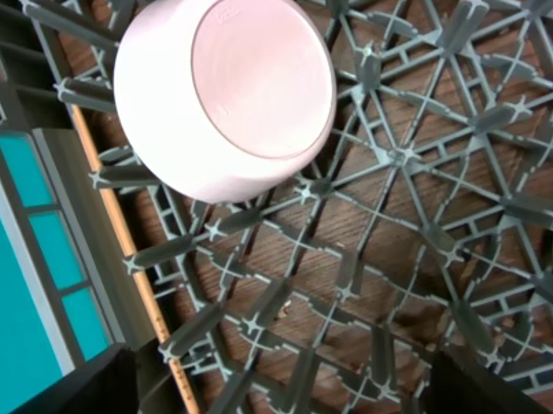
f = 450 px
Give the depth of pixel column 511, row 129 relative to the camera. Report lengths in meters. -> approximately 0.279 meters
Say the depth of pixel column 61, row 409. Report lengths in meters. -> approximately 0.065 meters
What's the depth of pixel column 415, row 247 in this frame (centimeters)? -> approximately 29.8 centimeters
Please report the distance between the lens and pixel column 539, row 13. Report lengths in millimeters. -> approximately 259 millimeters
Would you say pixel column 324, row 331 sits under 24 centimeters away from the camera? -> nope
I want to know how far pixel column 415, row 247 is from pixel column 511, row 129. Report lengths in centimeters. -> approximately 9.6 centimeters
